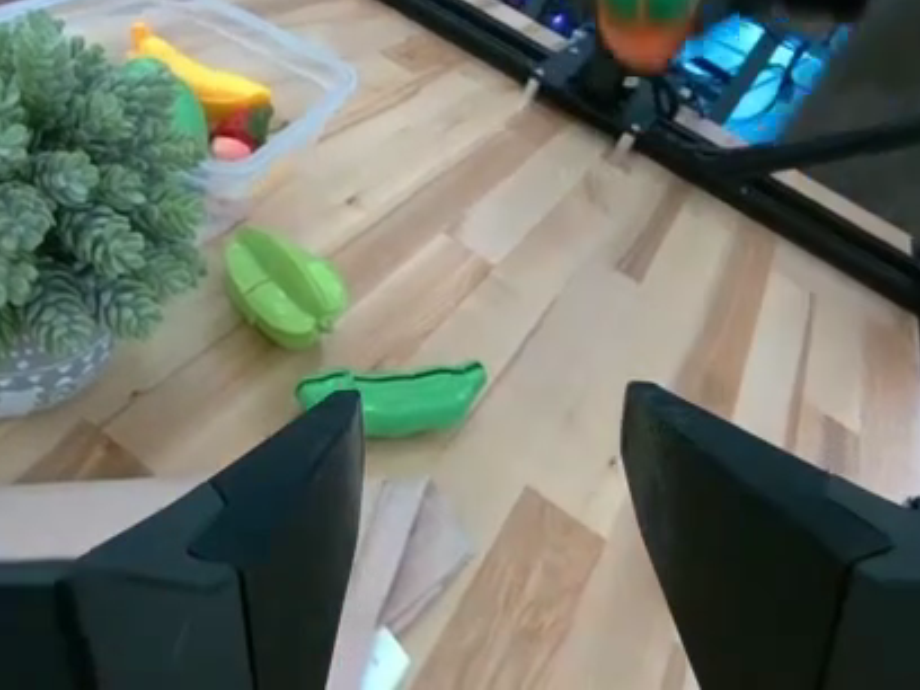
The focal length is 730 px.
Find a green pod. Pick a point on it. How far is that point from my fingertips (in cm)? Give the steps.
Where the fingertips would meet: at (490, 419), depth: about 11.0 cm
Green pod: at (418, 400), depth: about 34.5 cm
Ahead = object depth - fingertip depth = 34.5 - 11.0 = 23.5 cm
Right of the fingertips: about -1.2 cm
Down from the fingertips: about 3.2 cm
Total distance = sqrt(ahead^2 + right^2 + down^2) = sqrt(23.5^2 + (-1.2)^2 + 3.2^2) = 23.7 cm
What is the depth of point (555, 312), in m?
0.478
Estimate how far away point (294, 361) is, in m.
0.372
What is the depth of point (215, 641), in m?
0.054
